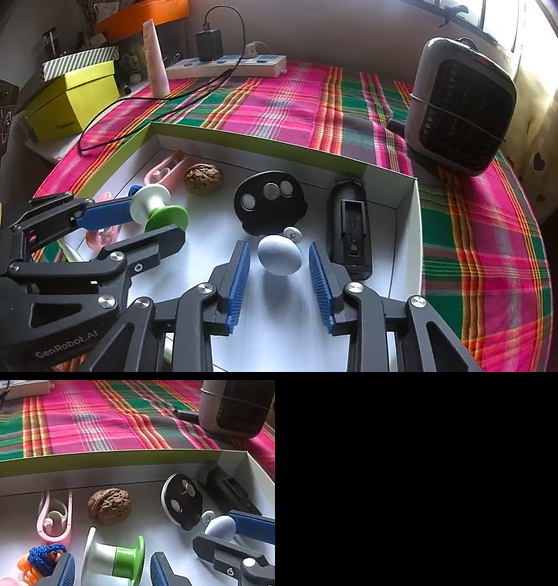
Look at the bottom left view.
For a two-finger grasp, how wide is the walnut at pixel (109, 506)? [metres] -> 0.03 metres
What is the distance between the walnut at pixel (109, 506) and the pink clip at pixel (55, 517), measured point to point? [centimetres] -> It's about 4 centimetres.
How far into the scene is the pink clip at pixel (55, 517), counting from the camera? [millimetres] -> Maybe 139 millimetres.
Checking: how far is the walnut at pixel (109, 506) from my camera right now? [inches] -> About 5 inches.
